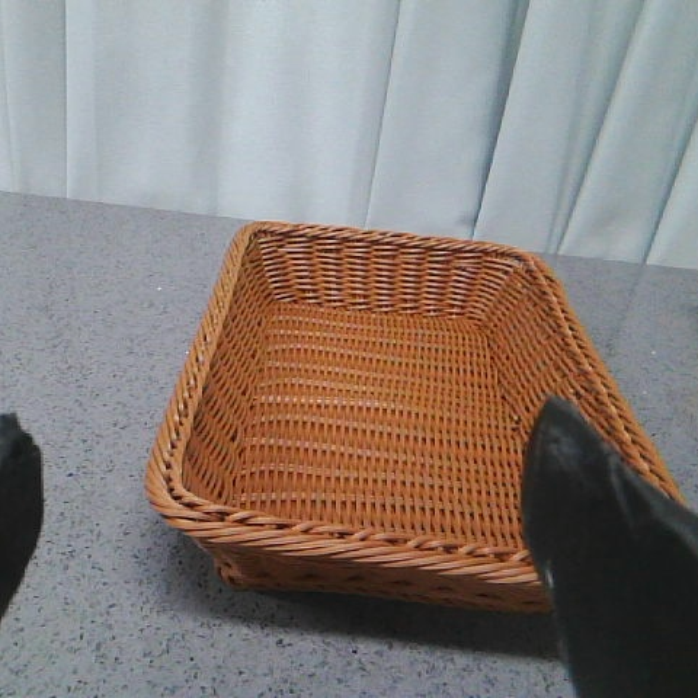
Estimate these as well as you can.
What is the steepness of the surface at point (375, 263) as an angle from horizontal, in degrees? ~76 degrees
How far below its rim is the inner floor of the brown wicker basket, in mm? ~56mm
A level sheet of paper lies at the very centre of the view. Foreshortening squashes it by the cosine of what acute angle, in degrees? ~59 degrees
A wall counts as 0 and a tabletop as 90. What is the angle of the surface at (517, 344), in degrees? ~26 degrees
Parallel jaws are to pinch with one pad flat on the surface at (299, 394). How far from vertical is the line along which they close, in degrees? ~2 degrees
